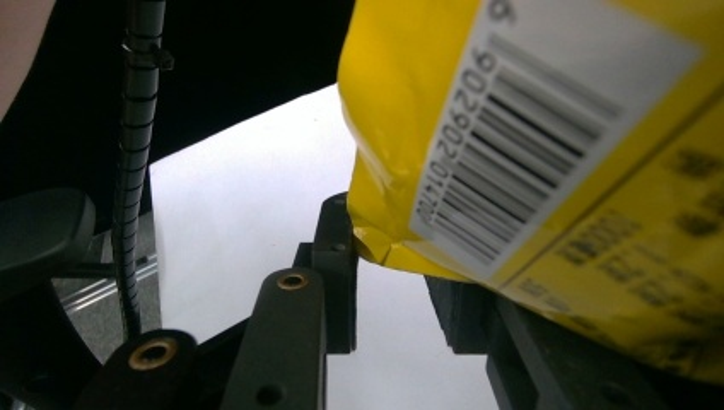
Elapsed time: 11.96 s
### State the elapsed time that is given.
11.96 s

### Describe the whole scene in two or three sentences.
A black gripper reaches in from the bottom of the view, with a shiny yellow package bearing a barcode close to the camera at the upper right. Behind them is a plain white surface. On the left, a dark spiral-wrapped cable hangs down beside a dark, rounded object that looks like a chair armrest.

### Is the bag at (548, 128) nearer than 0.7in to the camera or not? (Y/N)
N

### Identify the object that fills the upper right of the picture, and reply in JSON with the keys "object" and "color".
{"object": "plastic package with a barcode", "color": "yellow"}

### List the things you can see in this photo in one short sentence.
A yellow package with a barcode, black gripper fingers, a white surface, a wrapped black cable and what looks like part of a chair are in view.

### How much further away from here is the surface at (46, 385) than the surface at (347, 318) in inches?
9.3

